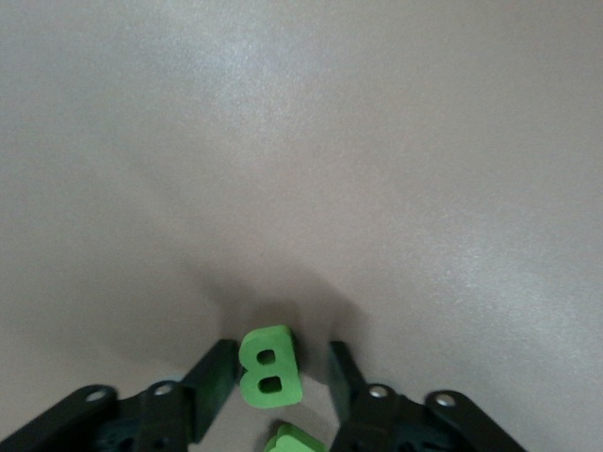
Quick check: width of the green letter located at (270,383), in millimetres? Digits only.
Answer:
21
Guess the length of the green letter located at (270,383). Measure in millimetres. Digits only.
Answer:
33
